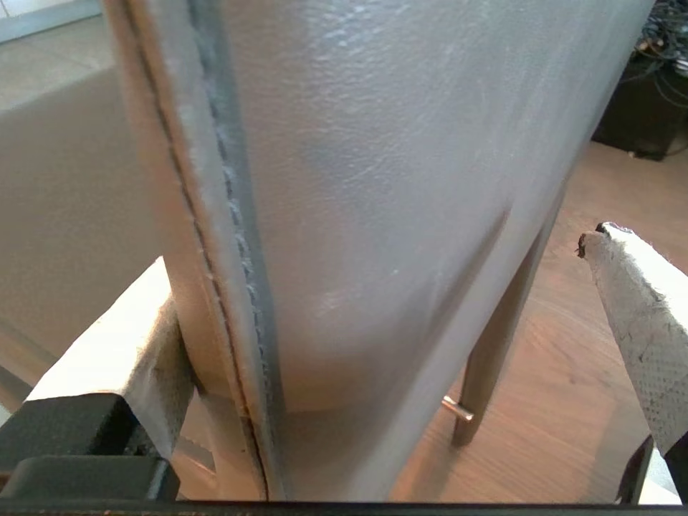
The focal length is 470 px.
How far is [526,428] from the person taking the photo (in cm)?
79.9

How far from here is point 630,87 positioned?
126.1 cm

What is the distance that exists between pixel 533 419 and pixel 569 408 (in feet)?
0.25

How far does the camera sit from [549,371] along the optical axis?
879mm

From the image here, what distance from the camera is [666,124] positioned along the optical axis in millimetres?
1275

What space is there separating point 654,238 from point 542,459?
68.5 centimetres

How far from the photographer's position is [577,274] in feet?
3.46

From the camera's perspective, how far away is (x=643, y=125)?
130.9 cm

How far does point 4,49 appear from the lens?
195.5 centimetres

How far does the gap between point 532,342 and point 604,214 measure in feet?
1.60

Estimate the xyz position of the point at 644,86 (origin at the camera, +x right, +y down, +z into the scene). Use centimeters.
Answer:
(82.4, -47.1, 124.5)

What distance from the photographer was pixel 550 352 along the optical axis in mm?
909

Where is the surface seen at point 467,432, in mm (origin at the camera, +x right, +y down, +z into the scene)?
(203, 286, 754)

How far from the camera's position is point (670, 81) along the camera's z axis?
1210mm

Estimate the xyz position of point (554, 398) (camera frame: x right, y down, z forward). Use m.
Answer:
(0.388, 0.259, 0.839)

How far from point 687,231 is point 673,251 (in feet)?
0.35

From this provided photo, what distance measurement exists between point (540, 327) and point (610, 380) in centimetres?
16.1
